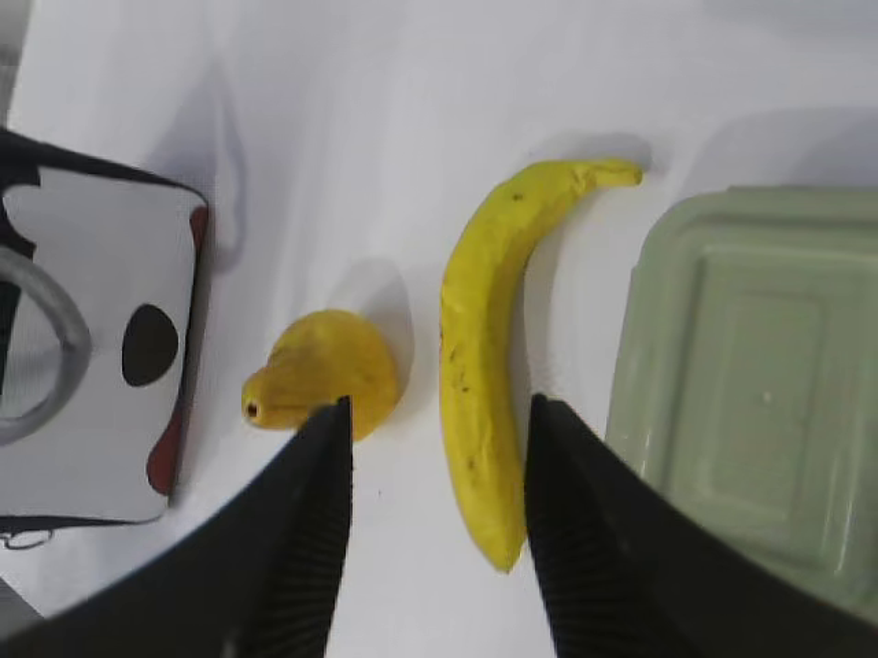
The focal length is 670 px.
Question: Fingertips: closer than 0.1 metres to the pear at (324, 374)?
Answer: no

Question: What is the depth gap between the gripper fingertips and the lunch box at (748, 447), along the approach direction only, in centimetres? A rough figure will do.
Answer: 8 centimetres

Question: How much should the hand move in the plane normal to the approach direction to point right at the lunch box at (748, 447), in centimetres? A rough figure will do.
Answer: 10 centimetres to the right; 6 centimetres down

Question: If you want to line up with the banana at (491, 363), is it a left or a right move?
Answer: right

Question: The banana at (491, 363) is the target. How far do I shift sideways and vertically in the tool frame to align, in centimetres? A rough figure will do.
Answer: 3 centimetres to the right; 9 centimetres down

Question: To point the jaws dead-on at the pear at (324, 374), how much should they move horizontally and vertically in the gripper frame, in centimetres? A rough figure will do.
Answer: 5 centimetres to the left; 10 centimetres down

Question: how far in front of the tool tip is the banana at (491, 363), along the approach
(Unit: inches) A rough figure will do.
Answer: 7 inches

